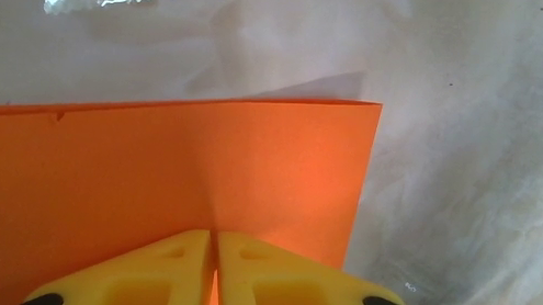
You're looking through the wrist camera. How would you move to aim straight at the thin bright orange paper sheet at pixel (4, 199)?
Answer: left by 0.033 m, up by 0.027 m
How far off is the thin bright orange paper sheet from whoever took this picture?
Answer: about 0.069 m
